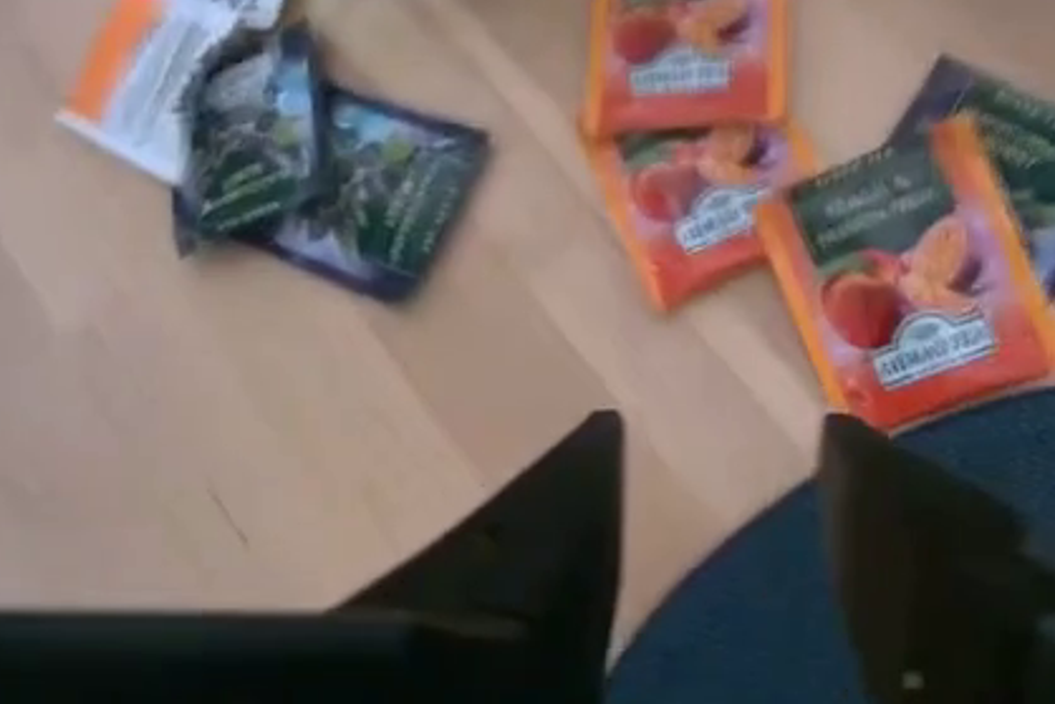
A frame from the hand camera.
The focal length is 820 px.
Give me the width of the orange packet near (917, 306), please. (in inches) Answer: The orange packet near (917, 306) has a width of 2.6 inches.
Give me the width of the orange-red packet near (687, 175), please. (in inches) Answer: The orange-red packet near (687, 175) has a width of 2.5 inches.
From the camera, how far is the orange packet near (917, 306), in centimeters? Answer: From where the picture was taken, the orange packet near (917, 306) is about 22.9 centimeters away.
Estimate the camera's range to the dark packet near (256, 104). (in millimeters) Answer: The dark packet near (256, 104) appears at a camera distance of 287 millimeters.
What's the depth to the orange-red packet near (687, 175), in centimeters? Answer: Seen from the camera, the orange-red packet near (687, 175) lies at a depth of 25.5 centimeters.
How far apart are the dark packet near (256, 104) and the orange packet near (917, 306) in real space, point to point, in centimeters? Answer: In the real scene, the dark packet near (256, 104) and the orange packet near (917, 306) are separated by 23.3 centimeters, point to point.
